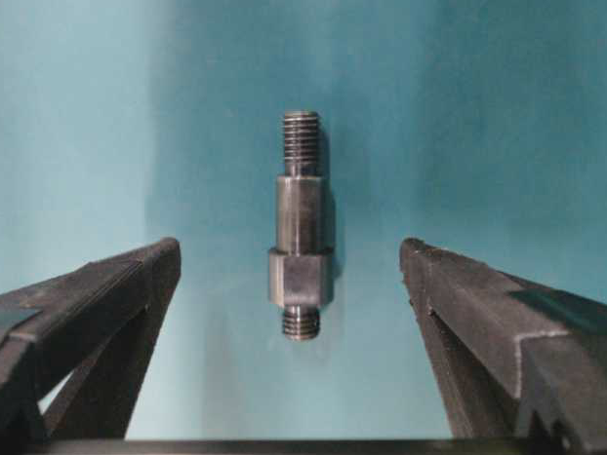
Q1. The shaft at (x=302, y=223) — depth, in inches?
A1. The shaft at (x=302, y=223) sits about 7.2 inches away.

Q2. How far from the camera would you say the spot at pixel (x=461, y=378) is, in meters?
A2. Depth: 0.123 meters.

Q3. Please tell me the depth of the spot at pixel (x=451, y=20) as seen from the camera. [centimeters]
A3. Roughly 18.3 centimeters from the viewpoint.

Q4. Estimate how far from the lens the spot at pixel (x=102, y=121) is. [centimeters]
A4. Close to 18.5 centimeters.

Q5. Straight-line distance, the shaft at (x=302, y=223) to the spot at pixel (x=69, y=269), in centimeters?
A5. The distance is about 7.4 centimeters.

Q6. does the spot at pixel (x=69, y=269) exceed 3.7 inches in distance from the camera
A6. Yes

